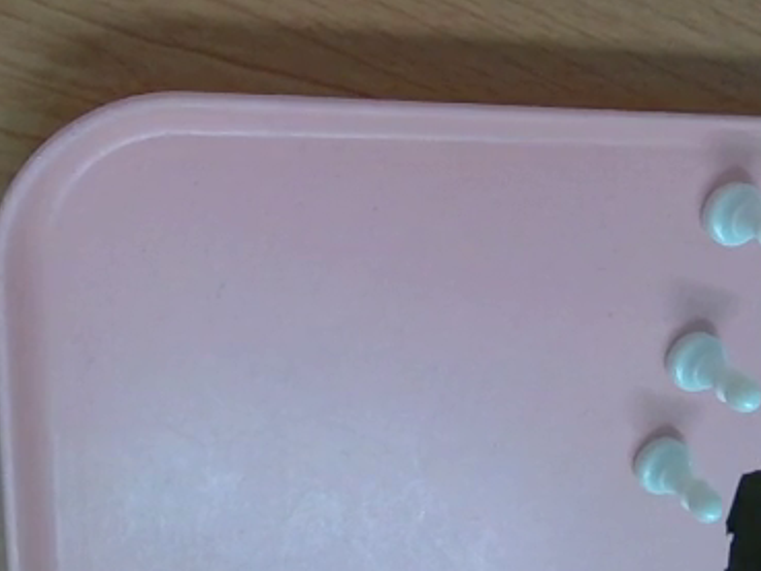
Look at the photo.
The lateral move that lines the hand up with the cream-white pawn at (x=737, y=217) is 92 millimeters to the right.
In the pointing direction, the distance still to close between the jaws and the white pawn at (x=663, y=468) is 96 millimeters.
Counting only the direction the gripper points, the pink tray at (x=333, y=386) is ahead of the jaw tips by 81 millimeters.
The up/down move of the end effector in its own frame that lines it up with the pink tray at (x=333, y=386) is 39 millimeters down.
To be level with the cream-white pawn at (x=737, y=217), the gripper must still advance 106 millimeters.
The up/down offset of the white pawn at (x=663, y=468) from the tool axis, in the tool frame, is 76 millimeters down.
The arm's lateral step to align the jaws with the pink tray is 5 millimeters to the left.
